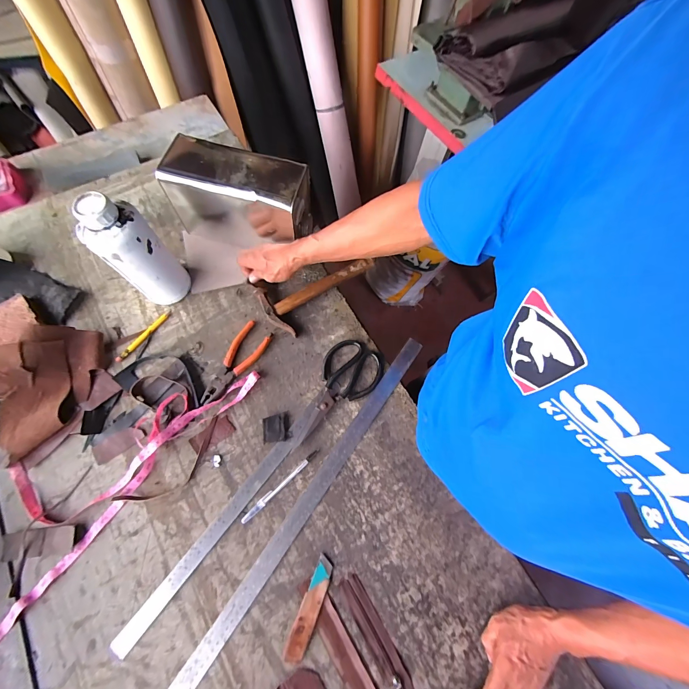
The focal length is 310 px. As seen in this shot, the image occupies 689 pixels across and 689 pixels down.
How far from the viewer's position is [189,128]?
80.5 centimetres

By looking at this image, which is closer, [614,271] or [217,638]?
[614,271]

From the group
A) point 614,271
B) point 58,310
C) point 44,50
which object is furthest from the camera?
point 44,50

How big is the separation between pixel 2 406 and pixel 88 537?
0.258 metres

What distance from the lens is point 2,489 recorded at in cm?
50.7

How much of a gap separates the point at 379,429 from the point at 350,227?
1.083 ft

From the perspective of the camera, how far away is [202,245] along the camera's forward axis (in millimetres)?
655

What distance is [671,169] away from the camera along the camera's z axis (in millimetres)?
160

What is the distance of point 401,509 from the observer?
0.503 metres

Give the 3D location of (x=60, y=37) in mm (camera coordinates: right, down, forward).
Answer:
(-876, -949, 970)

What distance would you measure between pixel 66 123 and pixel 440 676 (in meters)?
1.944

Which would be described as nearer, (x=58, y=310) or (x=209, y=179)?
(x=209, y=179)

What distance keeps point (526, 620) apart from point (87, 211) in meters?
0.792

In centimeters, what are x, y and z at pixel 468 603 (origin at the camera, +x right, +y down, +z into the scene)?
(18.5, 38.4, 46.6)

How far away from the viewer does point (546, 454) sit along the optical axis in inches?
9.81

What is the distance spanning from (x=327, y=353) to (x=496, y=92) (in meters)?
0.658

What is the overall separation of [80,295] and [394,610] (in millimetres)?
773

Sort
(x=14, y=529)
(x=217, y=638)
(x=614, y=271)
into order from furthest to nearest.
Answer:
(x=14, y=529)
(x=217, y=638)
(x=614, y=271)

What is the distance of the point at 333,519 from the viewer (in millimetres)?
495

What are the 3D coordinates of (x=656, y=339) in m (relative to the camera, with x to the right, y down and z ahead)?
(0.169, -0.003, 0.170)

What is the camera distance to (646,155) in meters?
0.169

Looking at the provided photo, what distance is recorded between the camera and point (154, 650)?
1.434 feet

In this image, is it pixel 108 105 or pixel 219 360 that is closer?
pixel 219 360
